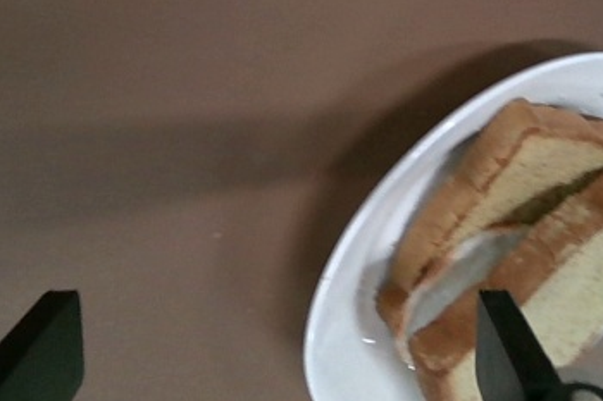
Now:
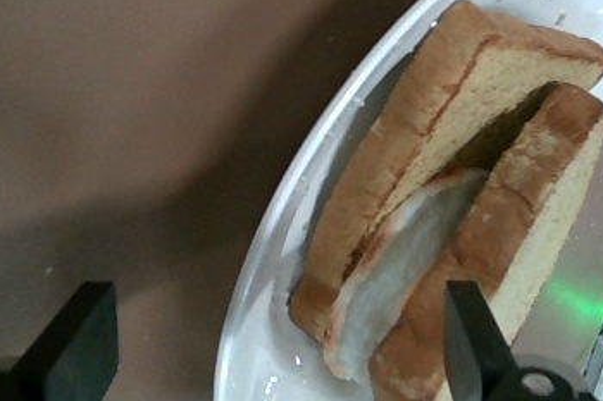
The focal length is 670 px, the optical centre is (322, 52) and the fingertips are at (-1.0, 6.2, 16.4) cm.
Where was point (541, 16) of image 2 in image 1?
out of view
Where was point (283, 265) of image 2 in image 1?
[372, 269]
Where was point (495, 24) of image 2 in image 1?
[538, 120]
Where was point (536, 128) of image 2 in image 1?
[576, 201]
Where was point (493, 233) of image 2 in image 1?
[520, 272]
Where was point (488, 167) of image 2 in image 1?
[532, 224]
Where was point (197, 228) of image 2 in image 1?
[313, 230]
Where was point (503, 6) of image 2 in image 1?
[568, 102]
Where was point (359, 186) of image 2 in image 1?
[431, 221]
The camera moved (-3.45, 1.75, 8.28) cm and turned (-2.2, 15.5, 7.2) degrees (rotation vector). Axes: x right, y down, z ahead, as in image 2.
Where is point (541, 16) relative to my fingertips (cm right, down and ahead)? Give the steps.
Match in image 1: out of view, so can't triangulate
Depth ~ 24.7 cm
Right of the camera = (x - centre x) * depth / focal length = (541 - 322) * 24.7 / 670 = 8.1 cm
Down from the camera = (y - centre y) * depth / focal length = (16 - 52) * 24.7 / 670 = -1.3 cm
From the fingertips = (right, down, depth) - fingertips = (8.1, -1.3, 24.7) - (-1.0, 6.2, 16.4) = (9.1, -7.5, 8.3) cm
Between the fingers? no
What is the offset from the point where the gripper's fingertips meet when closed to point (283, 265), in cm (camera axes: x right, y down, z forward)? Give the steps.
Match in image 1: (372, 269)
Lens distortion: small
With the camera's turn undone = (372, 269) rotated by (2.2, -15.5, -7.2) degrees = (215, 247)
Parallax in x = 215 - 283 = -68 px
Pixels from centre = 215 - 322 = -107 px
Depth = (focal length * move right - pixels from centre * move ahead) / parallax = (670 * (-3.45) - (-107) * 8.28) / (-68) = (-2311.5 - (-885.96)) / (-68) = -1425.54 / (-68) = 21.0 cm
Right of the camera = (x - centre x) * depth / focal length = (283 - 322) * 21.0 / 670 = -1.2 cm
Down from the camera = (y - centre y) * depth / focal length = (265 - 52) * 21.0 / 670 = 6.7 cm
From the fingertips = (right, down, depth) - fingertips = (-1.2, 6.7, 21.0) - (-1.0, 6.2, 16.4) = (-0.2, 0.5, 4.6) cm
Between the fingers? no
